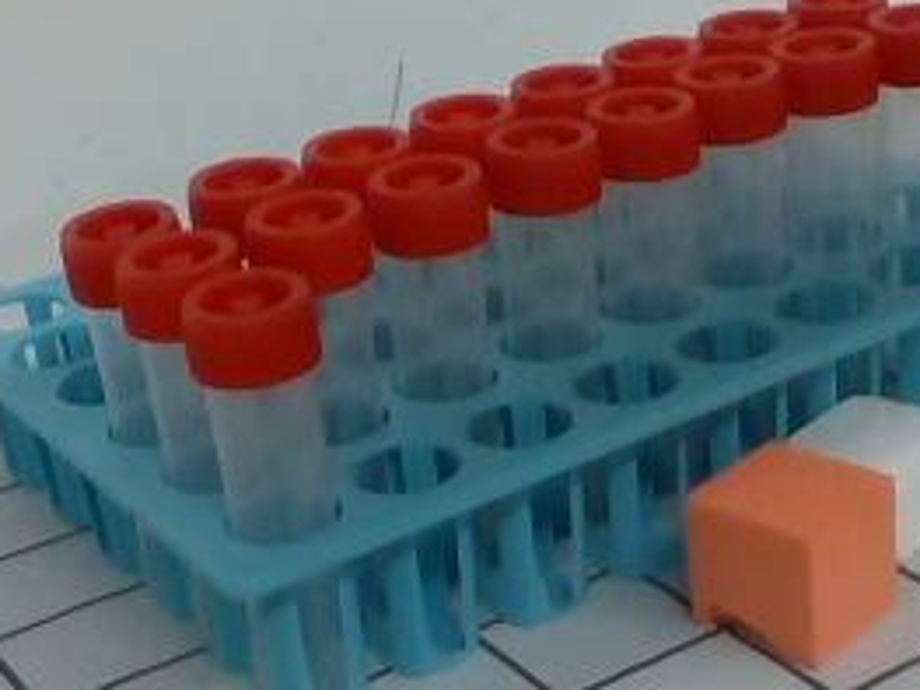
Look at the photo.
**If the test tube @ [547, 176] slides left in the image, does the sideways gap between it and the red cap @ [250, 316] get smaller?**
yes

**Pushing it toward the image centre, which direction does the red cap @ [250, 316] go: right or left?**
right

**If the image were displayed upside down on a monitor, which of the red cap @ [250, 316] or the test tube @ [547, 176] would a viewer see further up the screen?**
the red cap

